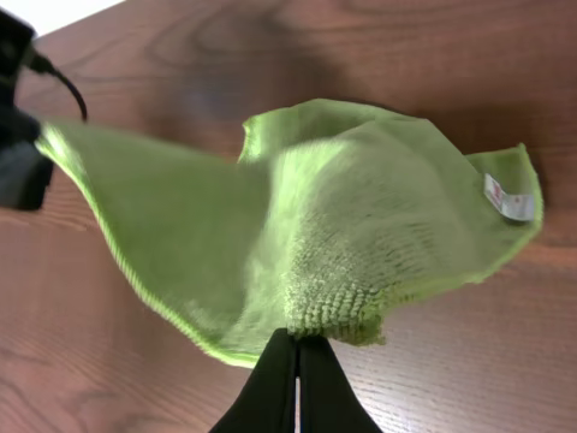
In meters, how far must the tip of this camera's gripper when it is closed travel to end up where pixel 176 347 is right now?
0.352

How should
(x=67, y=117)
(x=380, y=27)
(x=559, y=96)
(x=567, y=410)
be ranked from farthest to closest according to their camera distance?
(x=67, y=117), (x=380, y=27), (x=559, y=96), (x=567, y=410)

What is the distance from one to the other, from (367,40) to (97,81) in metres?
0.430

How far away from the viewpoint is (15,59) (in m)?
0.265

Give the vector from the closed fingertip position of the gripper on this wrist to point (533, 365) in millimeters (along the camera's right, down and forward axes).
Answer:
(154, 60, 149)

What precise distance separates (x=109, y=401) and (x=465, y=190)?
44.2 cm

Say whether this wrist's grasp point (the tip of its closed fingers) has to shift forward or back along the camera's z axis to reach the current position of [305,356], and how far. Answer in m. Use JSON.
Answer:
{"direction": "back", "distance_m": 0.019}

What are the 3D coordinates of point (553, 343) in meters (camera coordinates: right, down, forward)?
(0.166, 0.080, 0.240)

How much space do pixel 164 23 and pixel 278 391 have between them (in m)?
0.565

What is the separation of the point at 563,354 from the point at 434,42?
0.805 ft

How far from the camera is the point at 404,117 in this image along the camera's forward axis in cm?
31.3

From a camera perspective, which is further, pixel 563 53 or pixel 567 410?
pixel 563 53

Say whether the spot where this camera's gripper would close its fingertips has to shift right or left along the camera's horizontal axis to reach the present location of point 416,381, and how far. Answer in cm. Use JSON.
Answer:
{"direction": "right", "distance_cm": 9.1}

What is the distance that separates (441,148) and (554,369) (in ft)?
0.517

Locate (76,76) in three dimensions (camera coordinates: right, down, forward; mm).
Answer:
(-339, -224, 623)

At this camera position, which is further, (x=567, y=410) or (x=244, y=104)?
(x=244, y=104)

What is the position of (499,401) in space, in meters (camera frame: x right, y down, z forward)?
(0.138, 0.120, 0.250)

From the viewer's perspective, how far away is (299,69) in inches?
15.13

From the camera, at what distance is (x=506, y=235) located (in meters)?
0.253

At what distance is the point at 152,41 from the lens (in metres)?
0.528

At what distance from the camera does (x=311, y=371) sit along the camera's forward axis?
70 millimetres

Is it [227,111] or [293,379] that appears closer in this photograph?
[293,379]

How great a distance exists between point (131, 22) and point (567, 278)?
23.97 inches

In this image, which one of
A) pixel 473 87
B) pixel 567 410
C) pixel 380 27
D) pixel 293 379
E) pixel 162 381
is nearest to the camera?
pixel 293 379

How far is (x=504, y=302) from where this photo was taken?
0.258 m

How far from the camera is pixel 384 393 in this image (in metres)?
0.290

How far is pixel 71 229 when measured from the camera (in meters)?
0.553
